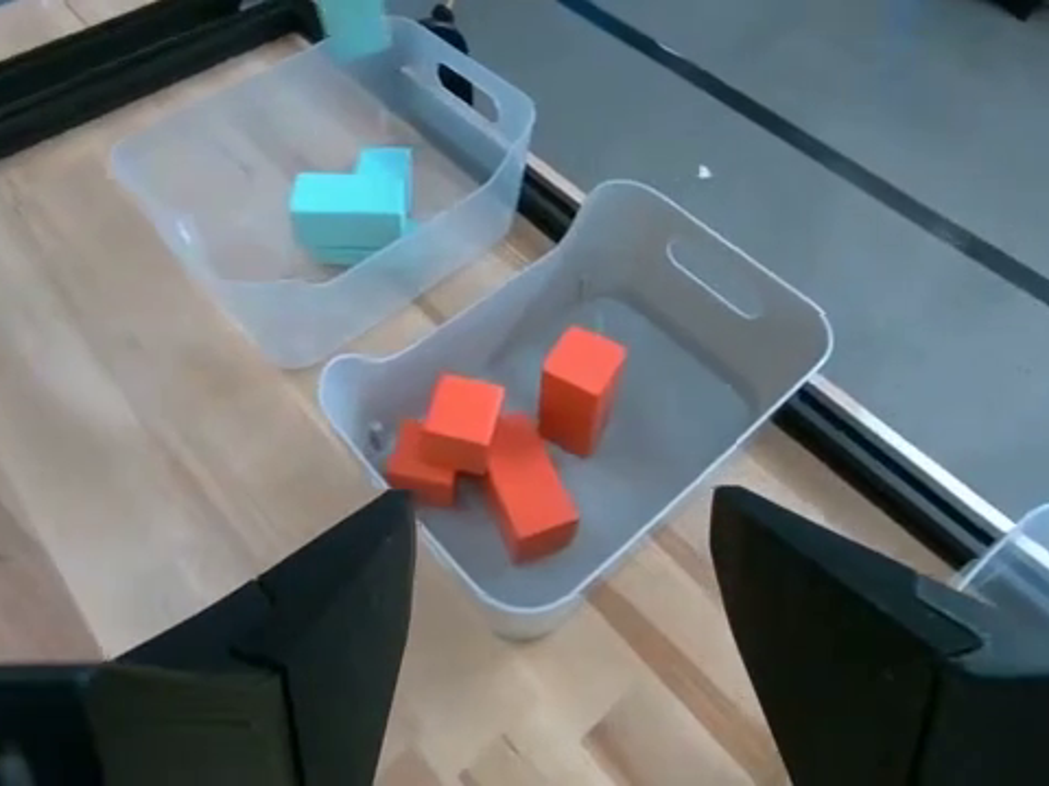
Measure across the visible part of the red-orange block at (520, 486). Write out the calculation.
True size ≈ 3.3 cm
Edge pixels: (489, 498), (557, 474)
Size in pixels = √((557 − 489)² + (498 − 474)²) = 72 px
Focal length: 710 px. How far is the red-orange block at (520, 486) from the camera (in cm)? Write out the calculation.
Depth = focal length × true size / size in pixels = 710 × 3.3 / 72 = 32.5 cm
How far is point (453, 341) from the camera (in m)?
0.357
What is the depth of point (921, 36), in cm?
216.6
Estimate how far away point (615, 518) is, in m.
0.348
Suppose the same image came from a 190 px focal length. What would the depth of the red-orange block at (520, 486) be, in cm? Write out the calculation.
Depth = focal length × true size / size in pixels = 190 × 3.3 / 72 = 8.7 cm
